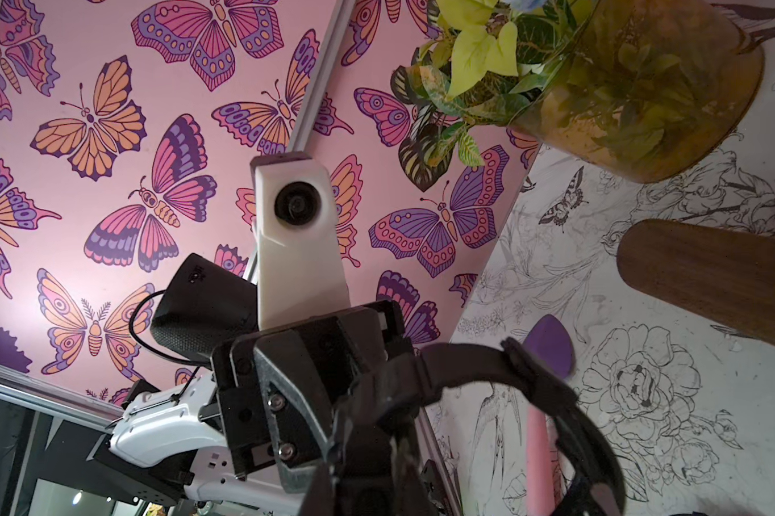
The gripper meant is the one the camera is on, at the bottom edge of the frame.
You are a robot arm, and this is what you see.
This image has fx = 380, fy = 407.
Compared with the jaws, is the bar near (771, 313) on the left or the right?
right
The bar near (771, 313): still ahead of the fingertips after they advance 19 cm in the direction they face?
No
